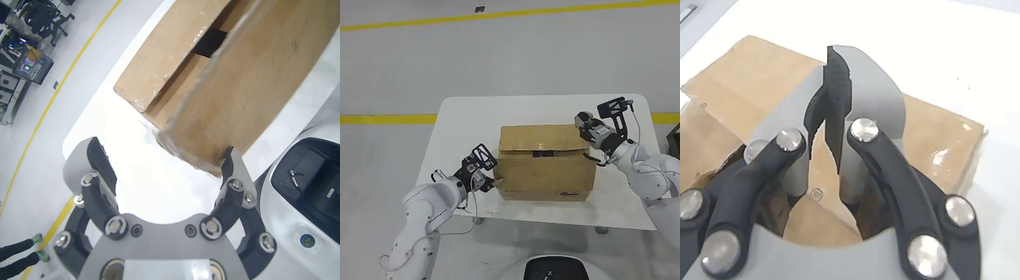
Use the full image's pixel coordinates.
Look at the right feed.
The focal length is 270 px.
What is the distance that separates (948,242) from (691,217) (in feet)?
0.21

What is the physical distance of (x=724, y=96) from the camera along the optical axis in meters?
0.32

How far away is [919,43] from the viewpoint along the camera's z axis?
1.488ft

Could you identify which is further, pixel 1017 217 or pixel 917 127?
pixel 1017 217

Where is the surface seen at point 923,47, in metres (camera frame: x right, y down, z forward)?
(0.121, -0.153, 0.448)

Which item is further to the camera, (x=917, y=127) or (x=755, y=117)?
(x=755, y=117)

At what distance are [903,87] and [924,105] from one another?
0.667 ft

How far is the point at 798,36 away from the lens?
0.55 m

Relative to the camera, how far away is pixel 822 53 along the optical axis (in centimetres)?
51.0

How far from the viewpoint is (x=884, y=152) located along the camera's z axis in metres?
0.08

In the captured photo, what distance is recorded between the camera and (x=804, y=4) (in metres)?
0.58

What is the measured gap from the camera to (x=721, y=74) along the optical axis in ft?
1.10

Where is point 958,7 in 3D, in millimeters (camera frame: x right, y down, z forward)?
(192, -229, 453)

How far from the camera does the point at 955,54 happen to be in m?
0.43

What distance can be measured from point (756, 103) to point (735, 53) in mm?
100

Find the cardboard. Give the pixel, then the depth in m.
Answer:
[743,73], 0.323 m

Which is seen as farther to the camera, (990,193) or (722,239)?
(990,193)

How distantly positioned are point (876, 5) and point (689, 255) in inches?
21.28
